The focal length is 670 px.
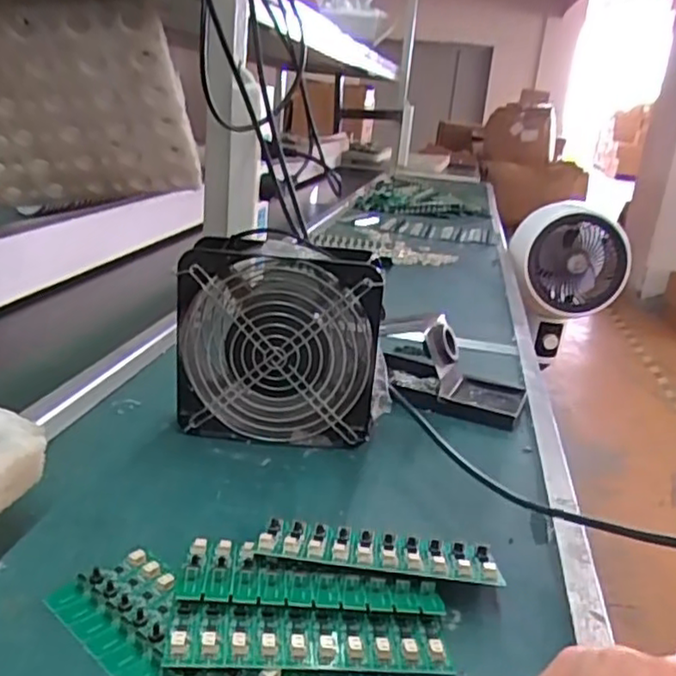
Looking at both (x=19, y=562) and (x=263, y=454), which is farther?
(x=263, y=454)

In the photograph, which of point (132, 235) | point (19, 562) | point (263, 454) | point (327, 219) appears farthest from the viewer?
point (327, 219)

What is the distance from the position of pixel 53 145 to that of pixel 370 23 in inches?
41.71

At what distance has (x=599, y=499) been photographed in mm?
1988

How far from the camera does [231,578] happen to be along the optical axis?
0.350 meters

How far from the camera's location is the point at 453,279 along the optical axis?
3.929ft

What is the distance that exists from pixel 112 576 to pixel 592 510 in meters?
1.842

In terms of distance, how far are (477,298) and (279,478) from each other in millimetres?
778

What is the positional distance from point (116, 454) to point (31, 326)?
1.309 feet

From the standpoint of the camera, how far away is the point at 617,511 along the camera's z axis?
195.2 centimetres

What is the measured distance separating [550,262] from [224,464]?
1129mm

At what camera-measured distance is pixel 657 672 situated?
19.7cm

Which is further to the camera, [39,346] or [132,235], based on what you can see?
[132,235]

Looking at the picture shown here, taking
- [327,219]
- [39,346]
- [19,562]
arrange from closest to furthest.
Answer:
1. [19,562]
2. [39,346]
3. [327,219]

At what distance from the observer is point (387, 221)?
1606 millimetres

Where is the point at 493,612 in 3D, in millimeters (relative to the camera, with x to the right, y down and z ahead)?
(86, 152, 368)

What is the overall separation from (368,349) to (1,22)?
684 mm

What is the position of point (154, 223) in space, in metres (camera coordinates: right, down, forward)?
(-0.296, -0.185, 1.078)

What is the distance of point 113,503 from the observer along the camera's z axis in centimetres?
42.6

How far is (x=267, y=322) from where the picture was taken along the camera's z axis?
489 mm

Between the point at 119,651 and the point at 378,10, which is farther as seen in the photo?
the point at 378,10

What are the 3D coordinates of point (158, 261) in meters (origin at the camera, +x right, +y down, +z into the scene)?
(-0.288, -0.124, 1.072)

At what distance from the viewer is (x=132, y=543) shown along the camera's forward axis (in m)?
0.390
